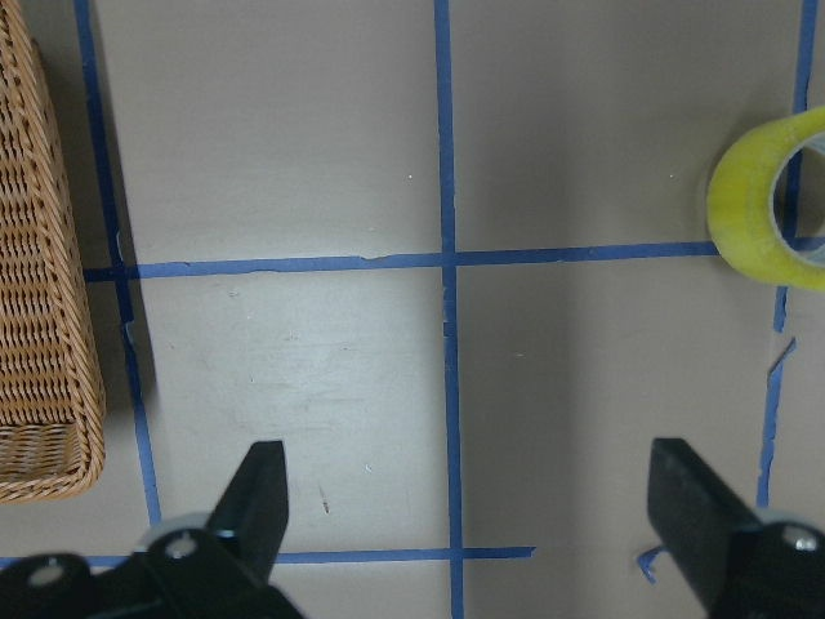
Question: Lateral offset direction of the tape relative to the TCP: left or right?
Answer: right

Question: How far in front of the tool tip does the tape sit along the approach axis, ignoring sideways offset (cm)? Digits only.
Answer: 21.8

